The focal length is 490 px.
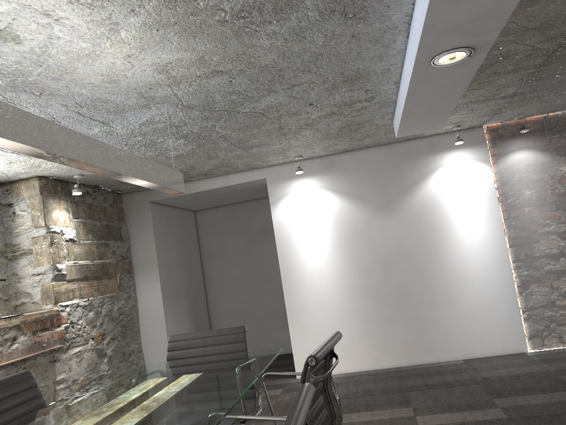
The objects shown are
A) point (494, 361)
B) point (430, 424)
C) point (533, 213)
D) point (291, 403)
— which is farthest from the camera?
point (494, 361)

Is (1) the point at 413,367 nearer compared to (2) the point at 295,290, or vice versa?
(1) the point at 413,367

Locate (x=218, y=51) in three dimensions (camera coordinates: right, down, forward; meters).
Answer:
(-0.30, -0.74, 2.24)

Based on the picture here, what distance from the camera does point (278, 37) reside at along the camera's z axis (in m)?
2.19

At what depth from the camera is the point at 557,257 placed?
11.2 feet

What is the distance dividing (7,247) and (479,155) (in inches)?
168

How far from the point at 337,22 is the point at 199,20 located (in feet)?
1.99

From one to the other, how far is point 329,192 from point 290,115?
5.41 ft

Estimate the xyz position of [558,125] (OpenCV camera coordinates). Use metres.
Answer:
(1.70, -0.53, 3.02)

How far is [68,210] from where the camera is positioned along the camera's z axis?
14.0 ft

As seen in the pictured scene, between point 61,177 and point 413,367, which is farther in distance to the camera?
point 413,367

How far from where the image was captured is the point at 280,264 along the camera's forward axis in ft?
16.3

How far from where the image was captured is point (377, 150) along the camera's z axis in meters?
4.88

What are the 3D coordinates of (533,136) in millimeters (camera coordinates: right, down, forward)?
(1771, -538, 3471)

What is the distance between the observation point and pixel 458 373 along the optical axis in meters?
4.17

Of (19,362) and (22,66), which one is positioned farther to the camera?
(19,362)

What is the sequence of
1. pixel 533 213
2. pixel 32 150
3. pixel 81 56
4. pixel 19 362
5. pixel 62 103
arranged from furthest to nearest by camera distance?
1. pixel 533 213
2. pixel 19 362
3. pixel 62 103
4. pixel 81 56
5. pixel 32 150

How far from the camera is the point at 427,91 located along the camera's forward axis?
9.45 feet

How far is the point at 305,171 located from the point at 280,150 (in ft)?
2.09

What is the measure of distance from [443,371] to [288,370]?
1.69 m

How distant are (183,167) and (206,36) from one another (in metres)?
2.52

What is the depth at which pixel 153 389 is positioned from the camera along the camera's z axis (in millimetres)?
2084

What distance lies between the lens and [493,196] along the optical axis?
4.66m
